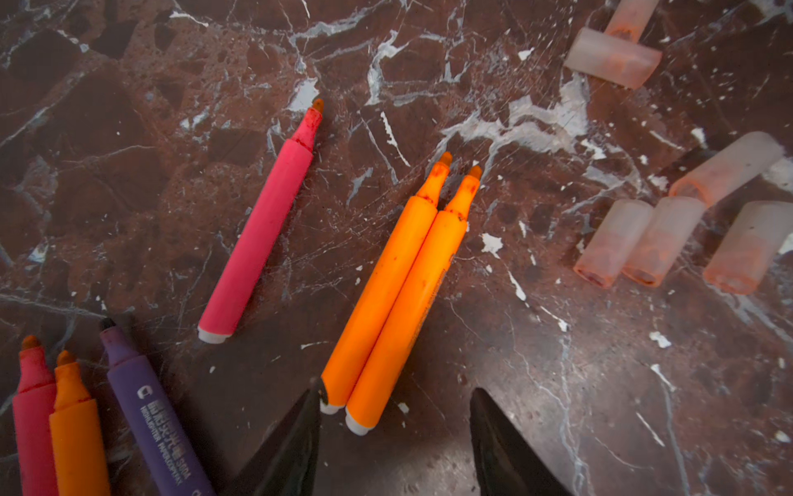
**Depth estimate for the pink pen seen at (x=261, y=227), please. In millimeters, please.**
134 mm.

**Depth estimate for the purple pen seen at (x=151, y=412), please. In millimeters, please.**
130 mm.

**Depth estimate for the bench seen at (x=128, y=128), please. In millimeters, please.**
162 mm.

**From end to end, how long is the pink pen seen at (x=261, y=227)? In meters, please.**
0.123 m.

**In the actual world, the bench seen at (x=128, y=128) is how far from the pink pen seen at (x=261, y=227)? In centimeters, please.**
11.1 cm.

